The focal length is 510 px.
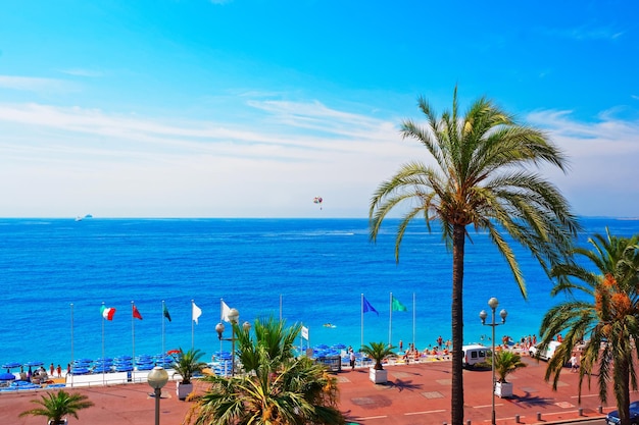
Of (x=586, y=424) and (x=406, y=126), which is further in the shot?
(x=586, y=424)

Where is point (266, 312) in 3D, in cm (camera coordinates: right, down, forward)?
(-668, 1271, 6488)

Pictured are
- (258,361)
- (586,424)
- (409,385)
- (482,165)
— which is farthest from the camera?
(409,385)

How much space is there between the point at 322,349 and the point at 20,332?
36156mm

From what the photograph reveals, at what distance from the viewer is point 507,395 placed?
78.5 ft

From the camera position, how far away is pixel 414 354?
36.9 metres

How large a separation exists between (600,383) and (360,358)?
2123 centimetres

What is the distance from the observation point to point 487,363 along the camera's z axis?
2609 centimetres

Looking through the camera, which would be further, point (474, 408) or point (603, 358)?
point (474, 408)

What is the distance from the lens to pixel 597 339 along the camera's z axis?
15.3 m

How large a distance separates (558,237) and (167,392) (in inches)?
754

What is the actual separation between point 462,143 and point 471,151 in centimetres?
32

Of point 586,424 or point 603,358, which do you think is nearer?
point 603,358

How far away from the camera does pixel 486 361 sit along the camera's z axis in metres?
26.7

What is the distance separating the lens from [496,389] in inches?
950

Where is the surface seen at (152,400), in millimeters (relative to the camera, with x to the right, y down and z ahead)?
(-7621, 8577, 23312)

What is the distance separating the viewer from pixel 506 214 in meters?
13.1

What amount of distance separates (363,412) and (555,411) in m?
8.38

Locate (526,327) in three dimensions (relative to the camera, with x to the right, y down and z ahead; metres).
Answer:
(24.69, 13.78, 60.97)

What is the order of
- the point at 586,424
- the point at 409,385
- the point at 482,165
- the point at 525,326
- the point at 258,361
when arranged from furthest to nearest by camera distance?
the point at 525,326, the point at 409,385, the point at 586,424, the point at 482,165, the point at 258,361

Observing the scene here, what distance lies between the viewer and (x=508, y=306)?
74.1 meters

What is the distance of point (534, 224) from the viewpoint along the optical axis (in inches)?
499

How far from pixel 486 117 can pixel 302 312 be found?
5539 centimetres
